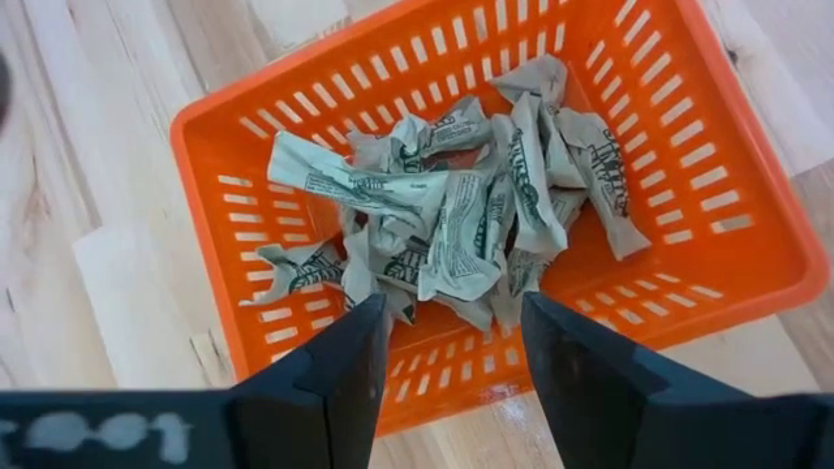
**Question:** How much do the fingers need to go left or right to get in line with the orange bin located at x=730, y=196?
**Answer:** Right: 7.3 cm.

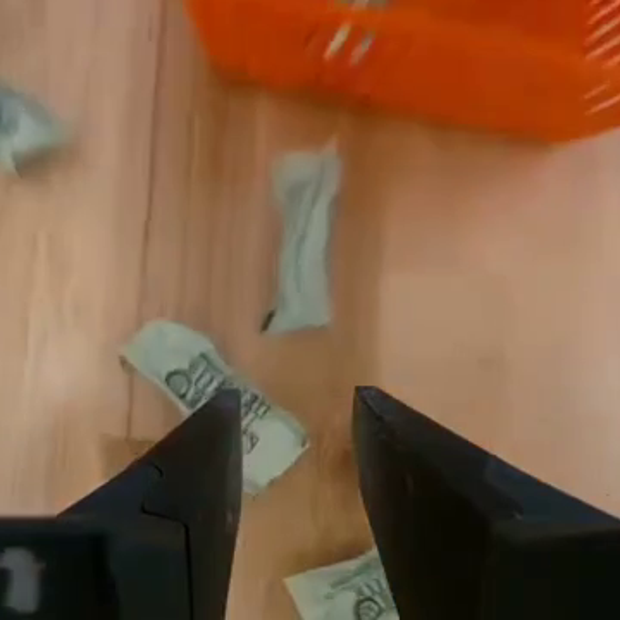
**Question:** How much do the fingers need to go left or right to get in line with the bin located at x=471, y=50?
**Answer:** Right: 4.2 cm.

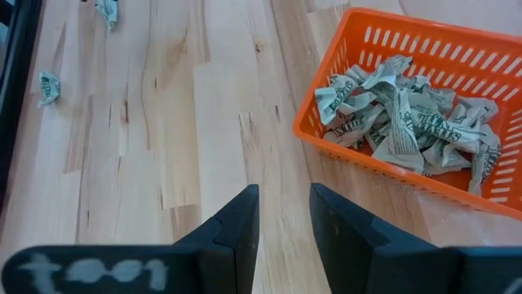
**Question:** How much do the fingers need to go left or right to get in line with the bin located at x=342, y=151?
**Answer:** Right: 4.0 cm.

